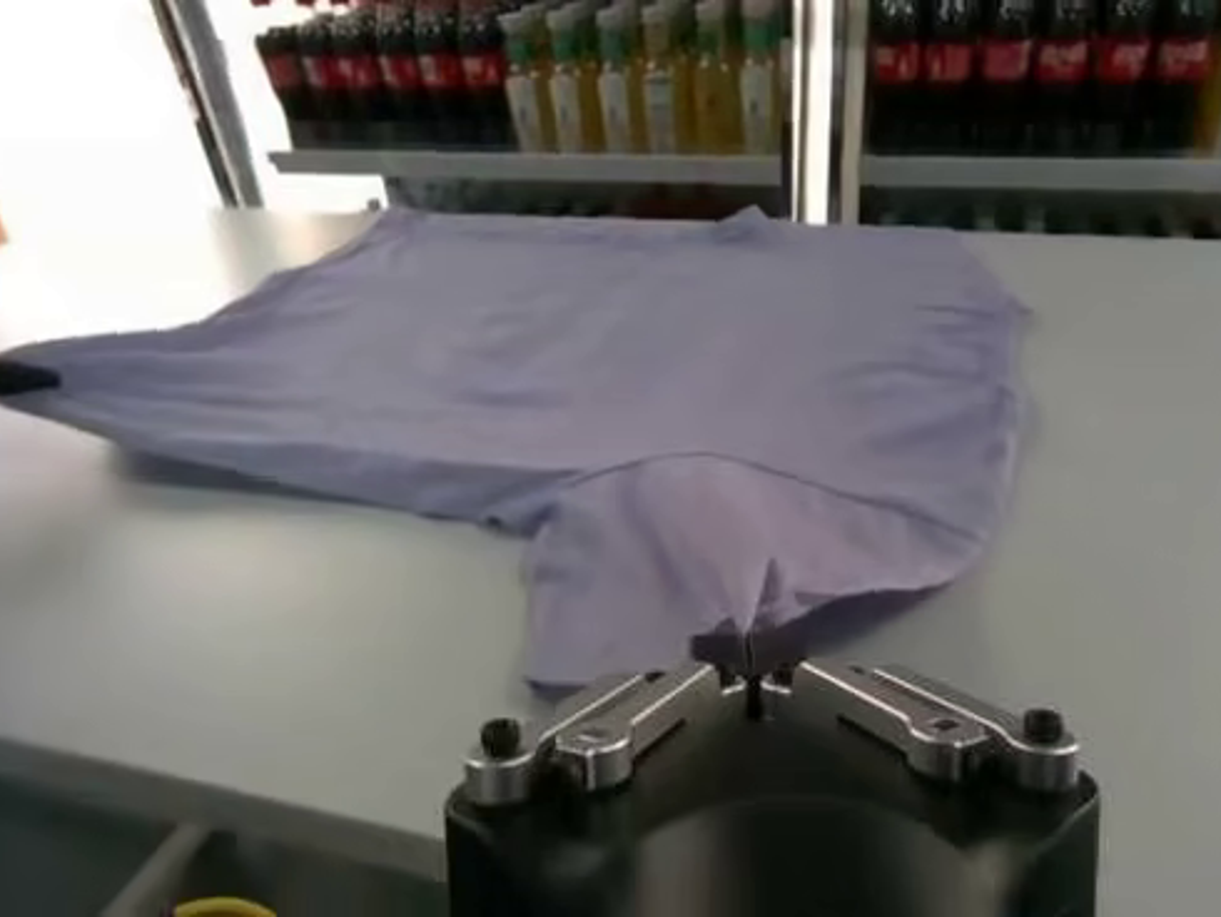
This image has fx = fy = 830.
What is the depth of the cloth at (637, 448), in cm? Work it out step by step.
Real size ≈ 45.5 cm
Edges: (135, 448), (1012, 448)
Size in the image = 1012 − 135 = 877 px
Distance = focal length × real size / size in the image = 830 × 45.5 / 877 = 43.1 cm
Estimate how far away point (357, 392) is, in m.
0.490
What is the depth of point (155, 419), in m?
0.449
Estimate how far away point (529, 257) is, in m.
0.675
